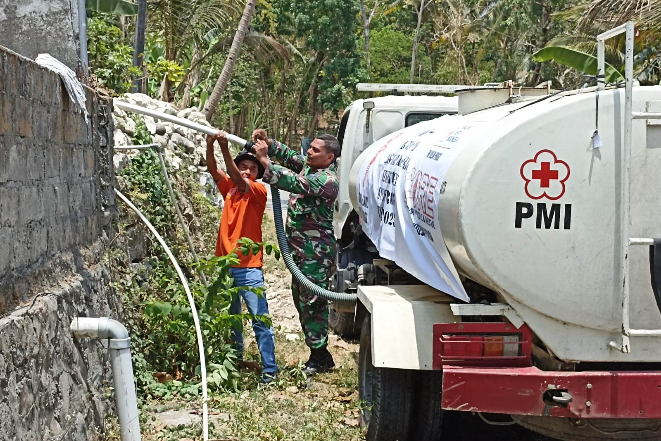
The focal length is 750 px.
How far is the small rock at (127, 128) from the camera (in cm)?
770.3
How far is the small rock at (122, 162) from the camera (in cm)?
665.2
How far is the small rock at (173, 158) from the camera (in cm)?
873.4
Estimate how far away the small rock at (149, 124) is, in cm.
901.6
